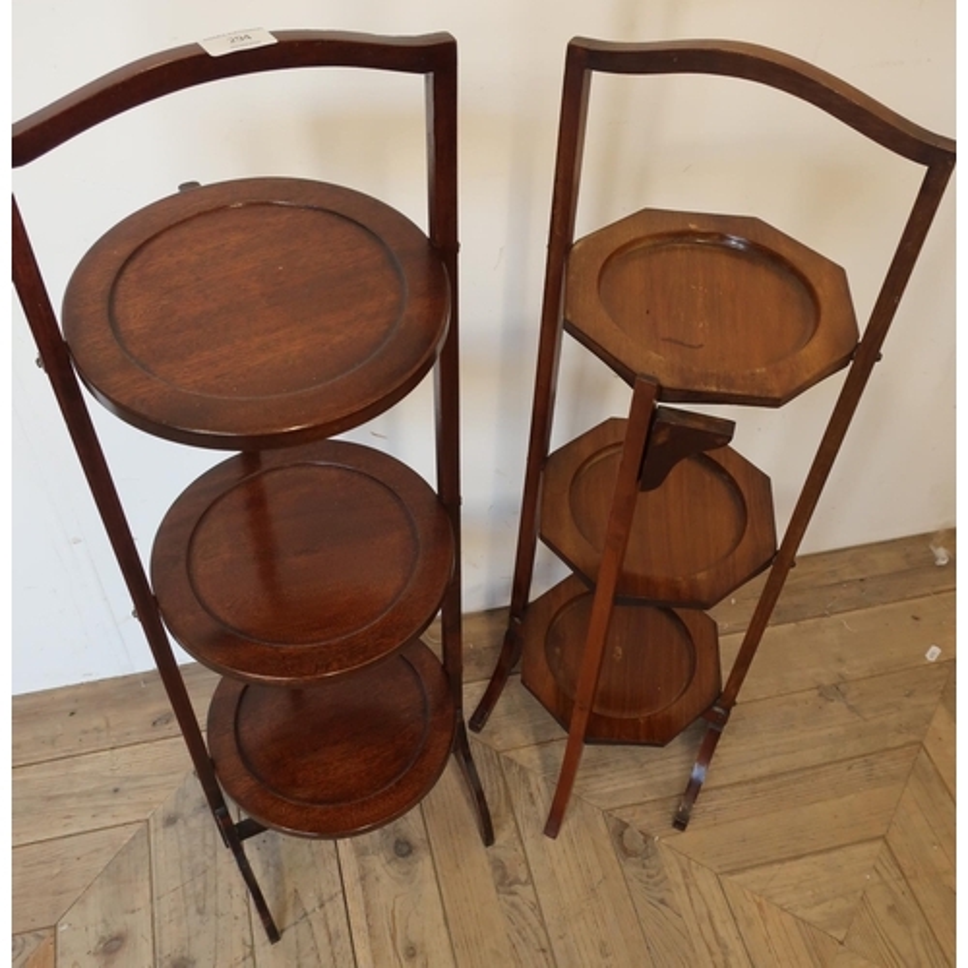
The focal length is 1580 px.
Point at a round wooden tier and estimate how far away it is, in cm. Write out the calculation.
Position in the image: (258, 314)
Opposite edges: (64, 330), (448, 295)
Apparent size = sqrt((448 - 64)**2 + (330 - 295)**2) = 386 px
Physical size ~ 28.1 cm
Depth = focal length * physical size / apparent size = 1580 * 28.1 / 386 = 115.0 cm
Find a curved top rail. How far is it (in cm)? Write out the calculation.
Position in the image: (213, 70)
Opposite edges: (16, 124), (450, 35)
Apparent size = sqrt((450 - 16)**2 + (124 - 35)**2) = 443 px
Physical size ~ 29.9 cm
Depth = focal length * physical size / apparent size = 1580 * 29.9 / 443 = 106.6 cm
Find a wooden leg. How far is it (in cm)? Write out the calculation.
Position in the image: (606, 591)
Opposite edges: (556, 835), (649, 382)
Apparent size = sqrt((649 - 556)**2 + (835 - 382)**2) = 462 px
Physical size ~ 38.5 cm
Depth = focal length * physical size / apparent size = 1580 * 38.5 / 462 = 131.7 cm
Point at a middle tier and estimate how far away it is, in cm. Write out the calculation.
Position in the image: (302, 564)
Opposite edges: (155, 587), (450, 537)
Apparent size = sqrt((450 - 155)**2 + (587 - 537)**2) = 299 px
Physical size ~ 25.7 cm
Depth = focal length * physical size / apparent size = 1580 * 25.7 / 299 = 135.8 cm
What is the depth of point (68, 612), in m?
1.71
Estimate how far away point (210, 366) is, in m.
1.12
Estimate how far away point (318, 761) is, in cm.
150.1
